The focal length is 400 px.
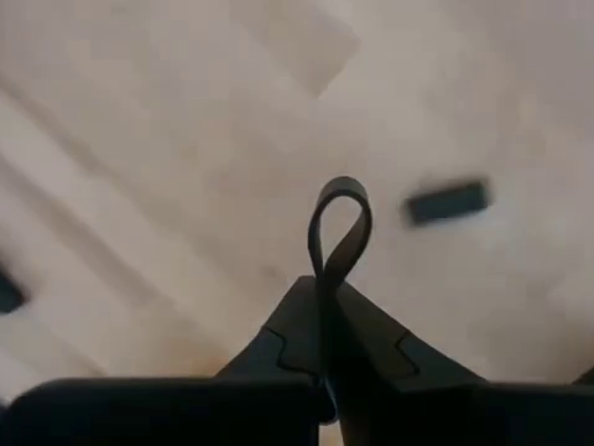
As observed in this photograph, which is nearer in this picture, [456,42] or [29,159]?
[456,42]

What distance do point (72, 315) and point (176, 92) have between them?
19.8 cm

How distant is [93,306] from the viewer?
320 mm

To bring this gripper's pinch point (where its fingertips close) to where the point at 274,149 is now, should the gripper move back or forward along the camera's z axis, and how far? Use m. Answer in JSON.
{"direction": "forward", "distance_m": 0.175}

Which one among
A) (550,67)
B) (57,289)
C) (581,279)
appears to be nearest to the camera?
(550,67)

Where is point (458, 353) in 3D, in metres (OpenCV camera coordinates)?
(0.121, 0.098, 0.303)

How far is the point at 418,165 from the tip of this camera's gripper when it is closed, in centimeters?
19.4

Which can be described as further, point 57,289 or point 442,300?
point 57,289

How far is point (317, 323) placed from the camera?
0.077 m

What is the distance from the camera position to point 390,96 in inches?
10.67

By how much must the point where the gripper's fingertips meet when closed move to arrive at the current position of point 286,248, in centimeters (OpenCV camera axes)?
(-1.7, 0.0, 18.9)

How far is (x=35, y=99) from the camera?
0.953 feet

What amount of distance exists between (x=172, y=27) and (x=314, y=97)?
0.108 metres

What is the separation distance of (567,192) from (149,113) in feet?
0.969

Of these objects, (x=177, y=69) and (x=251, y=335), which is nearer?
(x=177, y=69)

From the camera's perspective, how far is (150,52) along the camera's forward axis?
278 millimetres

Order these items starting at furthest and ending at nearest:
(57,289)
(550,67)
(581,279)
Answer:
(57,289) → (581,279) → (550,67)

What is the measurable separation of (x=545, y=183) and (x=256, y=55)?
21.4 cm

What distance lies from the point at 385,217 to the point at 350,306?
20.8 centimetres

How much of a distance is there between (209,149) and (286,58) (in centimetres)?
8.2

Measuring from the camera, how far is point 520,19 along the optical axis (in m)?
0.256

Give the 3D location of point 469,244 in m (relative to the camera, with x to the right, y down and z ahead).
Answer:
(0.122, 0.015, 0.286)

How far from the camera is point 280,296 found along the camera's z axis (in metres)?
0.306

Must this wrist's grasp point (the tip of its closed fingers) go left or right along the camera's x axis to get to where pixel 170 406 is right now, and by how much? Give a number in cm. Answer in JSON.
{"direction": "left", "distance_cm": 2.0}

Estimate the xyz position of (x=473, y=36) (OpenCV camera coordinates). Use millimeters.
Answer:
(113, -120, 260)

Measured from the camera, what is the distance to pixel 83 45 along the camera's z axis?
0.280 meters

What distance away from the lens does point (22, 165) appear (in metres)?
0.301
